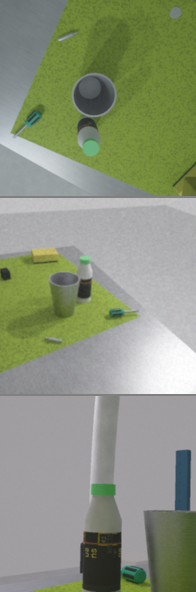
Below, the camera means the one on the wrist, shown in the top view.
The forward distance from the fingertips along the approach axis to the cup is 0.39 m.
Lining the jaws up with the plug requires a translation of 0.02 m to the left and 0.11 m up.
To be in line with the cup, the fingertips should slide 0.04 m to the right.
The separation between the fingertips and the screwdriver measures 0.40 m.
